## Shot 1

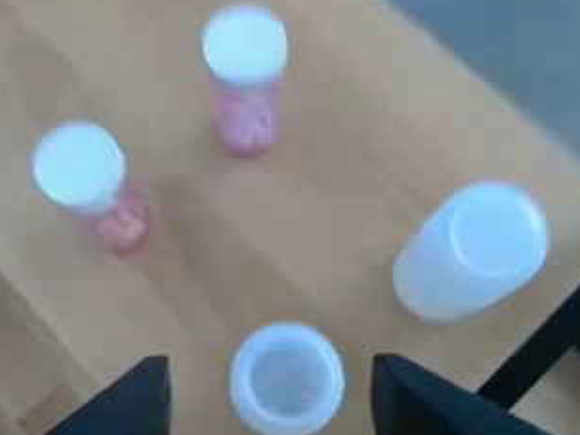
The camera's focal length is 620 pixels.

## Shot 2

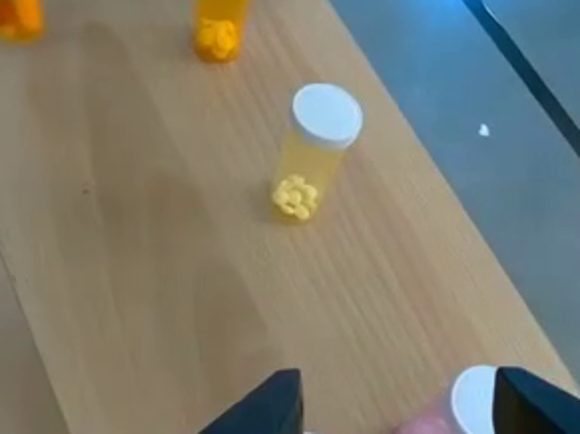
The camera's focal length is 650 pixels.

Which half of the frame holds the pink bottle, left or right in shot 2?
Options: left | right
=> right
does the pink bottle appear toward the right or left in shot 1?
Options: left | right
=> left
